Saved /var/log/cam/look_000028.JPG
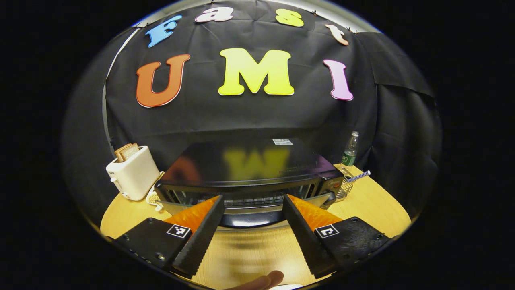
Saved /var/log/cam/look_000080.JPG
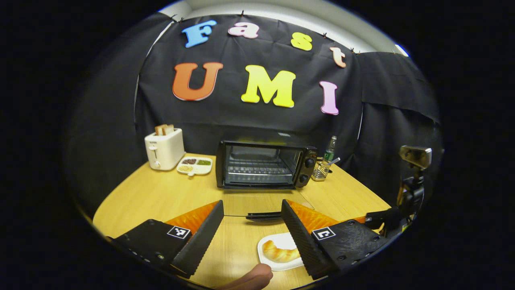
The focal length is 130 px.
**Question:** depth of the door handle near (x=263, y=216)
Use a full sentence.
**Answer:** Seen from the camera, the door handle near (x=263, y=216) lies at a depth of 25.2 centimeters.

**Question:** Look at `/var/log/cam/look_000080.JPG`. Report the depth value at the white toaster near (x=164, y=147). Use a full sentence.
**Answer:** From where the picture was taken, the white toaster near (x=164, y=147) is about 38.6 centimeters away.

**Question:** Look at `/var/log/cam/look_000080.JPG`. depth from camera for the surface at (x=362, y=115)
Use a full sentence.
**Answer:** The image puts the surface at (x=362, y=115) at a depth of 76.4 centimeters.

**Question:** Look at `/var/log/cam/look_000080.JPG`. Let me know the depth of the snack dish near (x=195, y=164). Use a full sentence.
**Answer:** The snack dish near (x=195, y=164) has a depth from the camera of 49.9 centimeters.

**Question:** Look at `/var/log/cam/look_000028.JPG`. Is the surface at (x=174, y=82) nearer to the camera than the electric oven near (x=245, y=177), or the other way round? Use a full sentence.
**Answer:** Looking at the electric oven near (x=245, y=177) and the surface at (x=174, y=82), what sits nearer the lens is the electric oven near (x=245, y=177).

